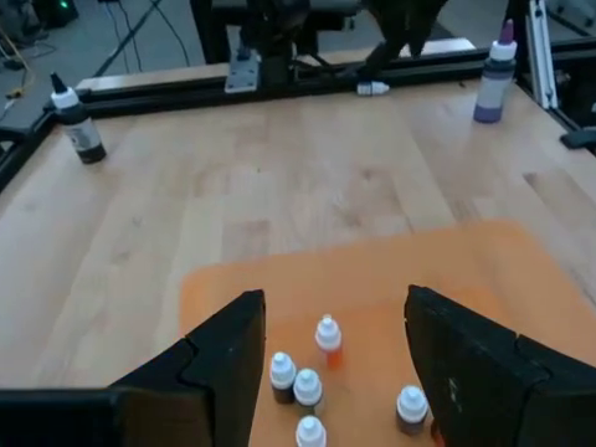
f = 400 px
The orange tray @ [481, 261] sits 0.292 metres from the gripper's fingertips.
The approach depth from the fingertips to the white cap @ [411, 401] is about 0.085 metres.
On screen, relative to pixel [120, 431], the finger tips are higher.
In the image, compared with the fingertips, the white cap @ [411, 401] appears lower.
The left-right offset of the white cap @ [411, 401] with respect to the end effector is 0.056 metres right.
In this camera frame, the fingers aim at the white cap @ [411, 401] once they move down.
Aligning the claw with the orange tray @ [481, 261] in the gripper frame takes 0.154 metres right and 0.095 metres down.
